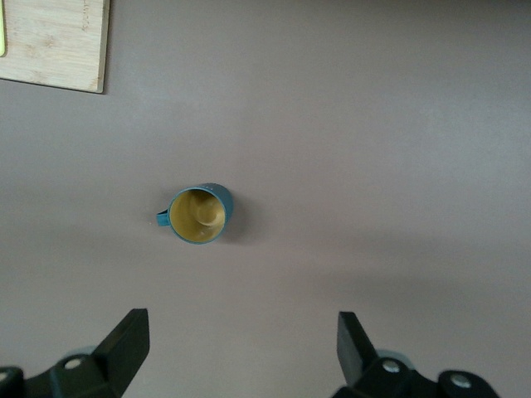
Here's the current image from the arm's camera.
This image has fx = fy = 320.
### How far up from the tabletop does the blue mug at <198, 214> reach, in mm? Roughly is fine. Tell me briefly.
It stands 89 millimeters high.

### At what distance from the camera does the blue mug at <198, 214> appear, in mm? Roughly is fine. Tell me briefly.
About 549 millimeters from the camera.

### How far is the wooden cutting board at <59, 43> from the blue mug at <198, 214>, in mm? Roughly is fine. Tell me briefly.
About 351 millimeters, straight-line.

